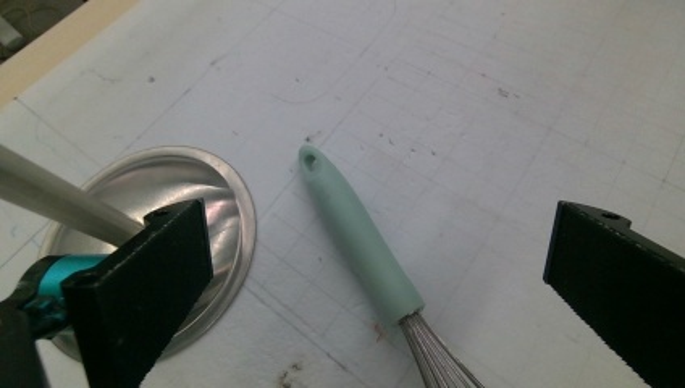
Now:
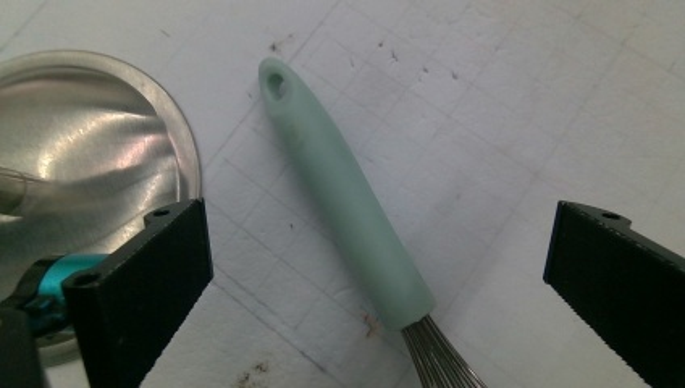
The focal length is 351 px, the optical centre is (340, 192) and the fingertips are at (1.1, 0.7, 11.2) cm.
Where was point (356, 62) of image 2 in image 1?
[364, 146]
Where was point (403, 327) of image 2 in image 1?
[399, 319]
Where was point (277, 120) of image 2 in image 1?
[310, 184]
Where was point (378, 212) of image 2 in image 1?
[381, 242]
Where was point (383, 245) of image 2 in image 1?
[385, 263]
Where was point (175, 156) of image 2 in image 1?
[239, 214]
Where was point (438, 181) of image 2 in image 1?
[426, 225]
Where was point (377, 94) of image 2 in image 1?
[379, 167]
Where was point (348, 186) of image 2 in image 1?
[359, 224]
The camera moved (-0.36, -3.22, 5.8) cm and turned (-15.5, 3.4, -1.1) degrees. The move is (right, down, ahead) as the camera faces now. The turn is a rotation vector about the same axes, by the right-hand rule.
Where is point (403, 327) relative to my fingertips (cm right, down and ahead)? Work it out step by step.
Same point in image 1: (399, 319)
Lens distortion: small
With the camera's turn undone = (399, 319) rotated by (15.5, -3.4, 1.1) degrees = (374, 219)
Parallax in y = 219 - 327 = -108 px
Pixels from centre = 219 - 192 = 27 px
Depth = (focal length * move down - pixels from centre * move ahead) / parallax = (351 * (-3.22) - 27 * 5.8) / (-108) = (-1130.22 - 156.6) / (-108) = -1286.82 / (-108) = 11.9 cm
Right of the camera = (x - centre x) * depth / focal length = (403 - 340) * 11.9 / 351 = 2.1 cm
Down from the camera = (y - centre y) * depth / focal length = (327 - 192) * 11.9 / 351 = 4.6 cm
Offset = (right, down, depth) - fingertips = (2.1, 4.6, 11.9) - (1.1, 0.7, 11.2) = (1.0, 3.9, 0.7) cm
Between the fingers? no
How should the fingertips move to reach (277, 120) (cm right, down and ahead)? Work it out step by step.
Same point in image 1: (310, 184)
Lens distortion: small
With the camera's turn undone = (310, 184) rotated by (15.5, -3.4, 1.1) degrees = (288, 85)
Parallax in y = 85 - 120 = -35 px
Pixels from centre = 85 - 192 = -107 px
Depth = (focal length * move down - pixels from centre * move ahead) / parallax = (351 * (-3.22) - (-107) * 5.8) / (-35) = (-1130.22 - (-620.6)) / (-35) = -509.62 / (-35) = 14.6 cm
Right of the camera = (x - centre x) * depth / focal length = (277 - 340) * 14.6 / 351 = -2.6 cm
Down from the camera = (y - centre y) * depth / focal length = (120 - 192) * 14.6 / 351 = -3.0 cm
Offset = (right, down, depth) - fingertips = (-2.6, -3.0, 14.6) - (1.1, 0.7, 11.2) = (-3.7, -3.7, 3.4) cm
Between the fingers? no
